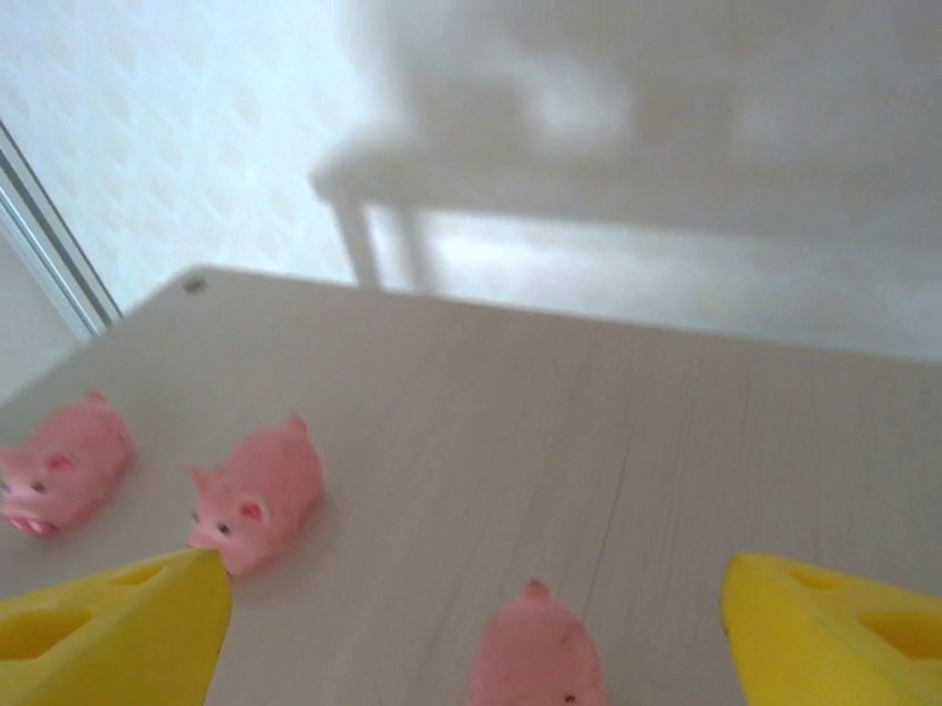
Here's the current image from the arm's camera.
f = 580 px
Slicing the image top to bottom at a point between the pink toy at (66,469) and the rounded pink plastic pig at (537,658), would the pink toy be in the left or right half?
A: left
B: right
A: left
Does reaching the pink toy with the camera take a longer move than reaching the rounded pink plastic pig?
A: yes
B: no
A: yes
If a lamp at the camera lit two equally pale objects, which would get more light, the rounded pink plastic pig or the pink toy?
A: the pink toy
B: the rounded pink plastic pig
B: the rounded pink plastic pig
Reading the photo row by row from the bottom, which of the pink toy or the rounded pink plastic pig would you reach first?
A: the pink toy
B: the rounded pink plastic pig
B: the rounded pink plastic pig
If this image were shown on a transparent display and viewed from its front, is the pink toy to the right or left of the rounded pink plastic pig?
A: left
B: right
A: left
